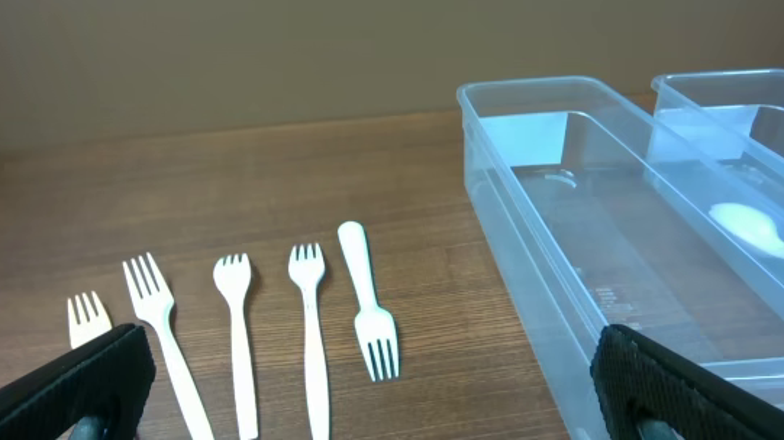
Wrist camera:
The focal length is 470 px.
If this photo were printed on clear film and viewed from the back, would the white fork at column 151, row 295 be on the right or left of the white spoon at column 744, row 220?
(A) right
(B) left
A
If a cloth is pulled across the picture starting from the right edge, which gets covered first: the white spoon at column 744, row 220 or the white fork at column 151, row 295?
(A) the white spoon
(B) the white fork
A
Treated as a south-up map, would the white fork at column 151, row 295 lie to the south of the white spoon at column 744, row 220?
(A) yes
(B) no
B
